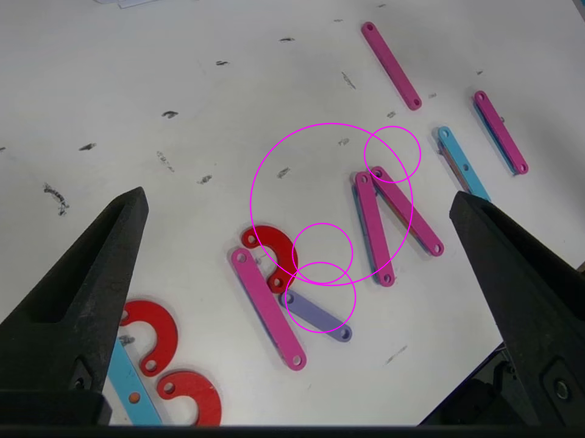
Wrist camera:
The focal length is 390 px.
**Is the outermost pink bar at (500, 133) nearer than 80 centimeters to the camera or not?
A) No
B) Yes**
B

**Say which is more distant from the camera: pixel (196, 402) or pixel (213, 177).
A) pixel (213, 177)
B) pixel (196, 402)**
A

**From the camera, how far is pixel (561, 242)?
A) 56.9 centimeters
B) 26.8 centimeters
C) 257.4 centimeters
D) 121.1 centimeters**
A

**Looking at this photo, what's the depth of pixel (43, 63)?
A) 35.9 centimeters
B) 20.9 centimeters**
A

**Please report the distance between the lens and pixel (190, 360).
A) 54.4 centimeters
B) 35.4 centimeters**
B

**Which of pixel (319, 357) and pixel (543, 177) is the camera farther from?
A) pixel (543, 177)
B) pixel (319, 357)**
A

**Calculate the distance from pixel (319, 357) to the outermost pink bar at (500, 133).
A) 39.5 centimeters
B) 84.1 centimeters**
A

